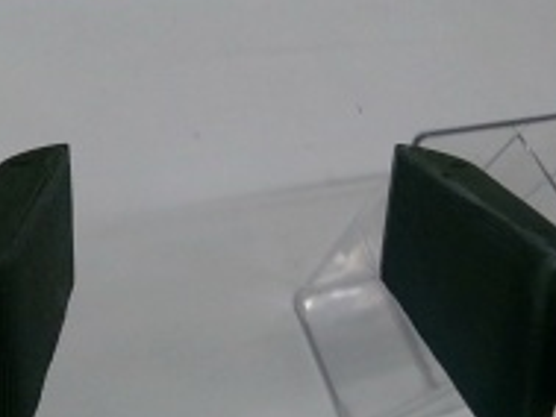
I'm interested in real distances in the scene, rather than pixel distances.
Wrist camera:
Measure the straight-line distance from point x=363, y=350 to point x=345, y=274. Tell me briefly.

roughly 3.3 centimetres

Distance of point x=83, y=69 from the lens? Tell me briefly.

I'd say 28.9 centimetres.

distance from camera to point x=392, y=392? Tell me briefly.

About 25.1 centimetres.

